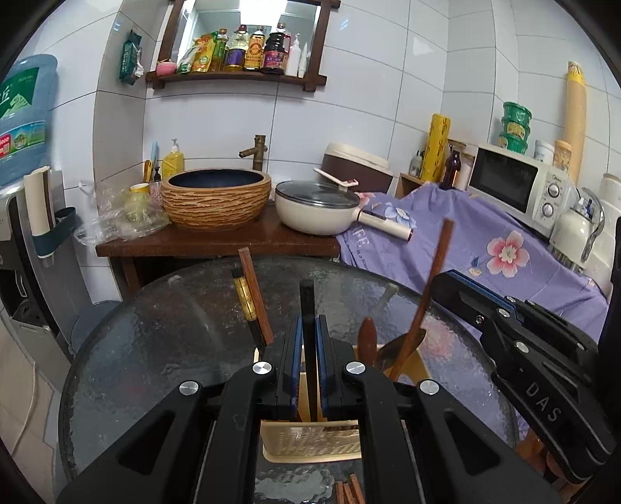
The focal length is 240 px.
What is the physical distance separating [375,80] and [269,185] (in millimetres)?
771

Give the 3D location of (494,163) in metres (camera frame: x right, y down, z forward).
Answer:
(0.738, -0.393, 0.681)

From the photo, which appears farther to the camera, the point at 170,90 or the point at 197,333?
the point at 170,90

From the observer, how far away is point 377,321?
1.476 feet

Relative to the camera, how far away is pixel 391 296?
533 millimetres

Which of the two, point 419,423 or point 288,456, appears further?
point 288,456

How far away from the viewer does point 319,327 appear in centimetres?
10.8

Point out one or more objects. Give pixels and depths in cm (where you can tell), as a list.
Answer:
- round glass desk [163,349]
- gold band [245,301]
- purple floral cloth [466,248]: 71.4 cm
- white microwave [516,182]
- black chopstick [307,306]: 11.4 cm

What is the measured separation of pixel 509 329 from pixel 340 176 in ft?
2.844

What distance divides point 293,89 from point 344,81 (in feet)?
0.797

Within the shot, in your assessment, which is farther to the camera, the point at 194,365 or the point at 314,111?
the point at 314,111

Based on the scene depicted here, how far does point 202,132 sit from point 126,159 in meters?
0.346

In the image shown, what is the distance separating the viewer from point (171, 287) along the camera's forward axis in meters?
0.446

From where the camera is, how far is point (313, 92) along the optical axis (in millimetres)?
854

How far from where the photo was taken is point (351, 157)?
833 mm

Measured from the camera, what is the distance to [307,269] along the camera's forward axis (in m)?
0.589

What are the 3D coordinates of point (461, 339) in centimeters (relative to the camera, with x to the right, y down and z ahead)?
(32.4, 16.8, 41.7)

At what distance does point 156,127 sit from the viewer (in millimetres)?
751
